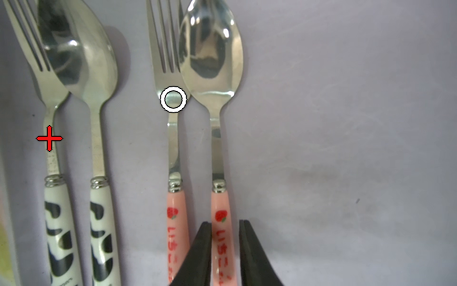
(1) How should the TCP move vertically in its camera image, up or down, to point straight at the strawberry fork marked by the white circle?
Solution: Direction: up.
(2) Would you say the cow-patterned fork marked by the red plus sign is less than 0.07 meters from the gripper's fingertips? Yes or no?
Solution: no
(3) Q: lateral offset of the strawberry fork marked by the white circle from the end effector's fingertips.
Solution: Maybe 0.032 meters to the left.
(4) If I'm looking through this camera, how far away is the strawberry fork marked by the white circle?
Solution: 0.098 meters from the camera.
